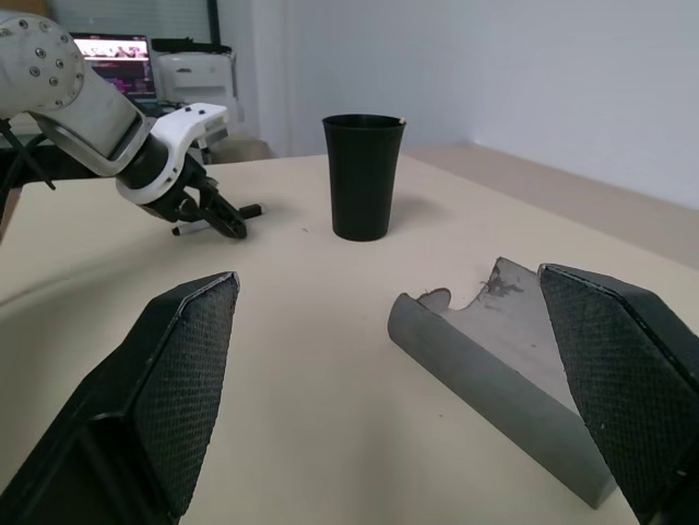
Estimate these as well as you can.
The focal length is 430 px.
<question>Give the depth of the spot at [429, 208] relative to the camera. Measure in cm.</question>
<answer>53 cm.</answer>
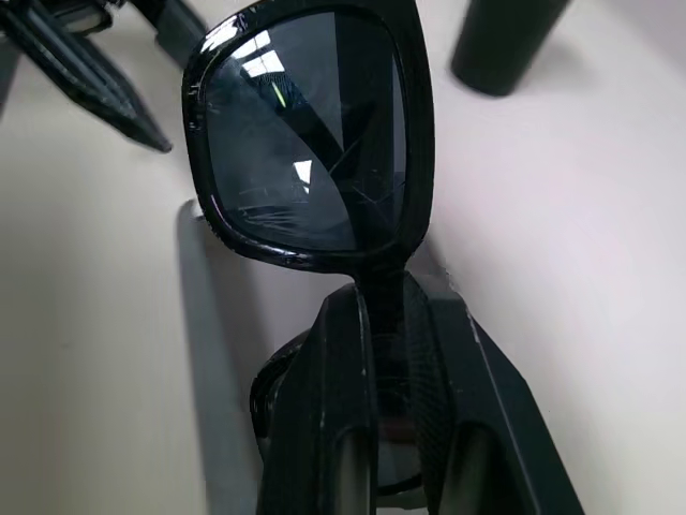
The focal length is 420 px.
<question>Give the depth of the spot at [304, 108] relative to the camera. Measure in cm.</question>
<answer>10 cm.</answer>
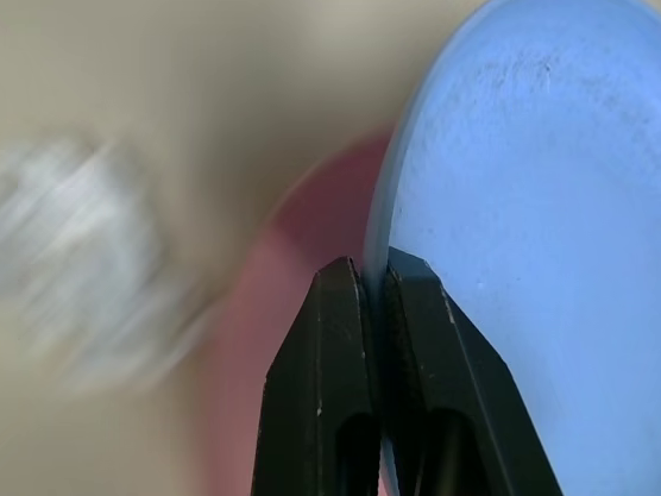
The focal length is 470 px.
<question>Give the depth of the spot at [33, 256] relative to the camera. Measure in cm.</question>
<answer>12 cm.</answer>
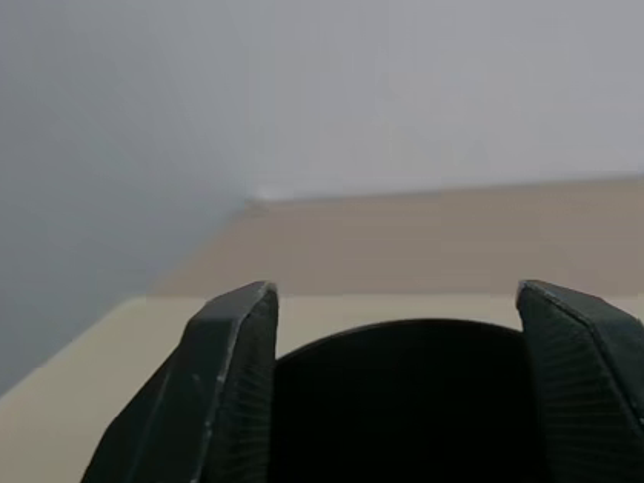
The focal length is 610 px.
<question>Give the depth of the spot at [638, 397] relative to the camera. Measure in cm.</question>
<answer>6 cm.</answer>
